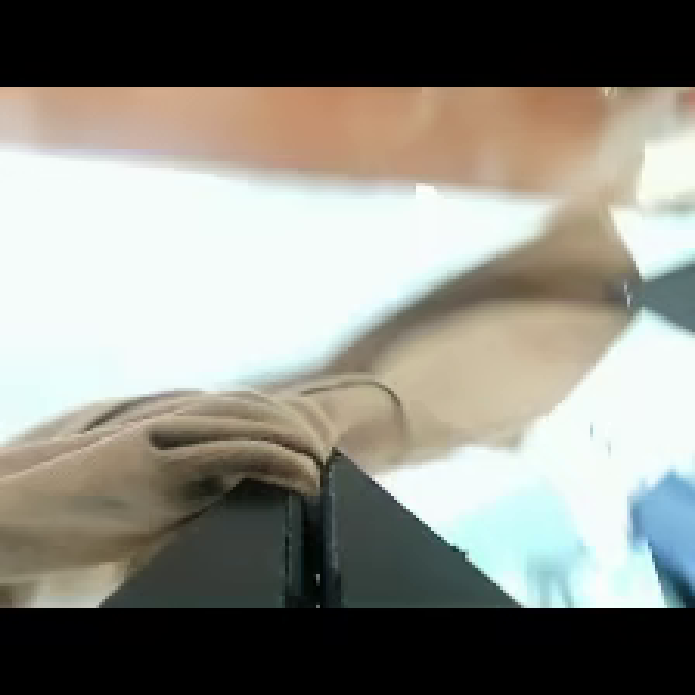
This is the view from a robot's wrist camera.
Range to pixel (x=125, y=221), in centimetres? I'd estimate 70.9cm.
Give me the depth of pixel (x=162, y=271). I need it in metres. 0.708m from the camera.
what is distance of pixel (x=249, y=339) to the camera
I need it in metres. Depth: 0.735m.
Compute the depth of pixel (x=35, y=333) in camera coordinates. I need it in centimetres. Somewhere near 59.6cm.
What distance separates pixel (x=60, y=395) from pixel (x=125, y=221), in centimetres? roughly 20.3cm
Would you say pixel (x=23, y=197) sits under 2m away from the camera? yes
